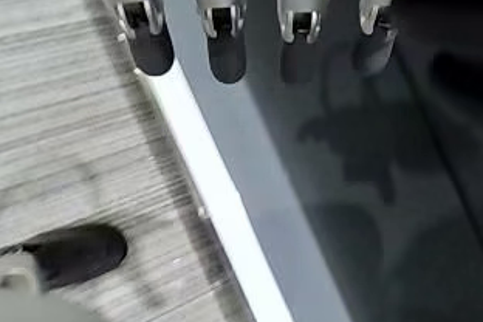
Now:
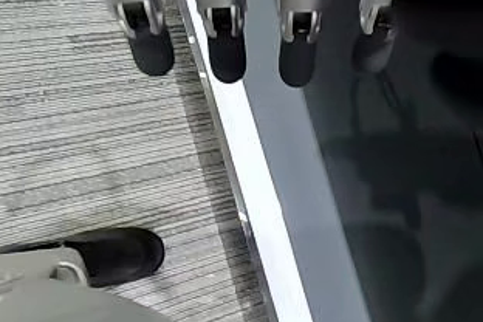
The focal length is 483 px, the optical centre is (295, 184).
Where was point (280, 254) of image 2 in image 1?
[240, 231]
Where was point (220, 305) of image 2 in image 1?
[190, 288]
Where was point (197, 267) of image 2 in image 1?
[162, 254]
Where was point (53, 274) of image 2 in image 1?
[3, 283]
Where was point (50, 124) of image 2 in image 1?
out of view
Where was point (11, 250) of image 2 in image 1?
out of view
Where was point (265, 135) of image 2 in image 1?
[210, 116]
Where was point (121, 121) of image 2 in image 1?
[64, 119]
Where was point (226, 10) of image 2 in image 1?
on the gripper
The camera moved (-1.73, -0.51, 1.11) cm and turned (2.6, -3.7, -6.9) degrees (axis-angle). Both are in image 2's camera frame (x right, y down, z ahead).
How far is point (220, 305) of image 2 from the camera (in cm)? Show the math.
Match in image 1: (190, 288)
Lens distortion: small
Without the rotation = (190, 288) rotated by (-2.6, 3.7, 6.9) degrees = (208, 298)
Shift in x = 208 - 220 = -12 px
Pixels from centre = 208 - 295 = -87 px
Depth = (focal length * move right - pixels from centre * move ahead) / shift = (483 * (-1.73) - (-87) * 1.11) / (-12) = (-835.59 - (-96.57)) / (-12) = -739.02 / (-12) = 61.6 cm
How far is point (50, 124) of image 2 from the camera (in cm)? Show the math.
Match in image 1: out of view, so can't triangulate
Estimated depth ≈ 58.6 cm
